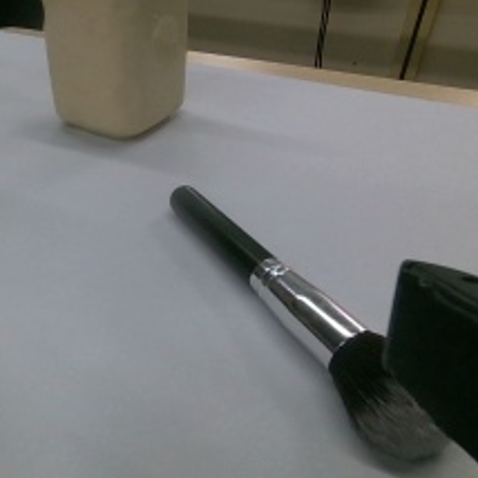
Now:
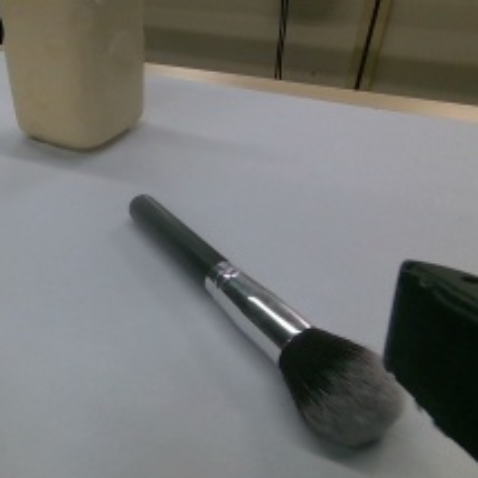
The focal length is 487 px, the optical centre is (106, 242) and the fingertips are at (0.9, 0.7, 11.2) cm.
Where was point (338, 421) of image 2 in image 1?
[396, 432]
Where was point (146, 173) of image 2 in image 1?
[186, 163]
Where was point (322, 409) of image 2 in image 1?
[379, 419]
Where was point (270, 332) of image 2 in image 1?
[321, 334]
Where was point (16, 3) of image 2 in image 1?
out of view
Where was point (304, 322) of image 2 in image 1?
[358, 325]
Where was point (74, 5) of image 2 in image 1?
out of view
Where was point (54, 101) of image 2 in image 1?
[94, 88]
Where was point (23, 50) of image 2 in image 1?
[64, 35]
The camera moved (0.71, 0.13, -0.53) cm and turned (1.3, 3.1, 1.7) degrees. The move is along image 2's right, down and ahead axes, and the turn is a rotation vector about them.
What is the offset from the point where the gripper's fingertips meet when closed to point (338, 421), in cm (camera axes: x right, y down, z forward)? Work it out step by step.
Same point in image 1: (396, 432)
Lens distortion: small
Corrected for the turn = (396, 432) rotated by (-1.3, -3.1, -1.7) degrees = (369, 431)
Disparity in x = 369 - 338 = 31 px
Pixels from centre = 369 - 106 = 263 px
Depth = (focal length × move right - pixels from centre × move ahead) / disparity = (487 × 0.71 - 263 × (-0.53)) / 31 = (345.77 - (-139.39)) / 31 = 485.16 / 31 = 15.7 cm
Right of the camera = (x - centre x) × depth / focal length = (338 - 106) × 15.7 / 487 = 7.5 cm
Down from the camera = (y - centre y) × depth / focal length = (421 - 242) × 15.7 / 487 = 5.8 cm
Offset = (right, down, depth) - fingertips = (7.5, 5.8, 15.7) - (0.9, 0.7, 11.2) = (6.6, 5.1, 4.5) cm
Would the fingertips close on that exact spot? no
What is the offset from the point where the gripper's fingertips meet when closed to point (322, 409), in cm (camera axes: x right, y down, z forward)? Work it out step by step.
Same point in image 1: (379, 419)
Lens distortion: small
Corrected for the turn = (379, 419) rotated by (-1.3, -3.1, -1.7) degrees = (353, 419)
Disparity in x = 353 - 322 = 31 px
Pixels from centre = 353 - 106 = 247 px
Depth = (focal length × move right - pixels from centre × move ahead) / disparity = (487 × 0.71 - 247 × (-0.53)) / 31 = (345.77 - (-130.91)) / 31 = 476.68 / 31 = 15.4 cm
Right of the camera = (x - centre x) × depth / focal length = (322 - 106) × 15.4 / 487 = 6.8 cm
Down from the camera = (y - centre y) × depth / focal length = (409 - 242) × 15.4 / 487 = 5.3 cm
Offset = (right, down, depth) - fingertips = (6.8, 5.3, 15.4) - (0.9, 0.7, 11.2) = (5.9, 4.6, 4.2) cm
Would the fingertips close on that exact spot? no
